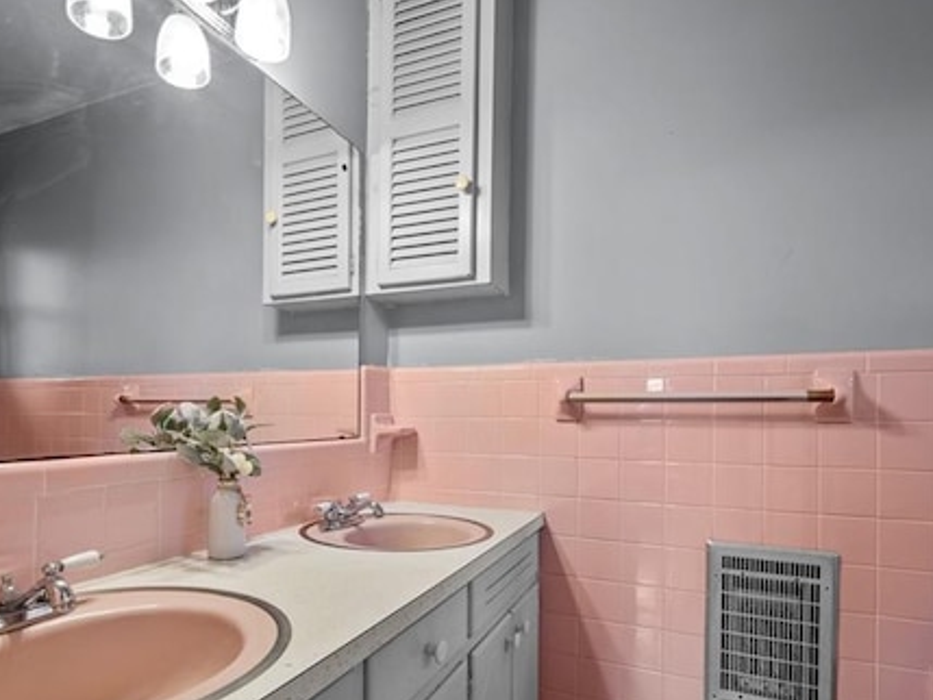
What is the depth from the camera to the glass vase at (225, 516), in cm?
105.1
